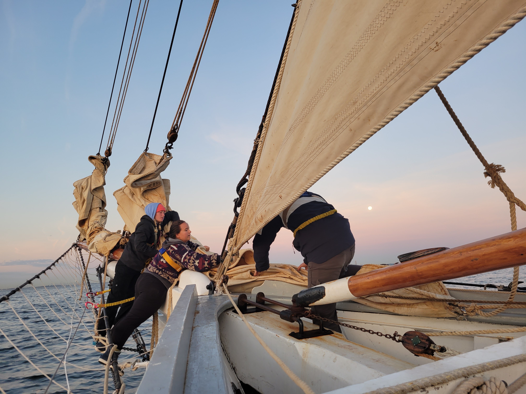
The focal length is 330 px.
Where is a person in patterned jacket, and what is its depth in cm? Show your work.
Location: (161, 281)
Edge pixels: (99, 362), (190, 231)
Size in pixels = √((190 − 99)² + (362 − 231)²) = 160 px
Actual size ≈ 157.9 cm
Distance = focal length × actual size / size in pixels = 330 × 157.9 / 160 = 325.7 cm
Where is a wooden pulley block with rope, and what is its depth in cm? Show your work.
Location: (420, 343)
Edge pixels: (401, 338), (445, 351)
Size in pixels = √((445 − 401)² + (351 − 338)²) = 46 px
Actual size ≈ 18.1 cm
Distance = focal length × actual size / size in pixels = 330 × 18.1 / 46 = 129.8 cm
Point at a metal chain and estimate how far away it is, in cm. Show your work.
Location: (358, 329)
Edge pixels: (305, 315), (401, 340)
Size in pixels = √((401 − 305)² + (340 − 315)²) = 99 px
Actual size ≈ 43.4 cm
Distance = focal length × actual size / size in pixels = 330 × 43.4 / 99 = 144.7 cm
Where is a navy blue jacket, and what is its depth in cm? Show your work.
Location: (309, 236)
Edge pixels: (252, 244), (349, 225)
Size in pixels = √((349 − 252)² + (244 − 225)²) = 99 px
Actual size ≈ 69.3 cm
Distance = focal length × actual size / size in pixels = 330 × 69.3 / 99 = 231.0 cm
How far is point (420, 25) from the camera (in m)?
1.146
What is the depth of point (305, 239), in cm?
236.4
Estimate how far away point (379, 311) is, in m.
2.398
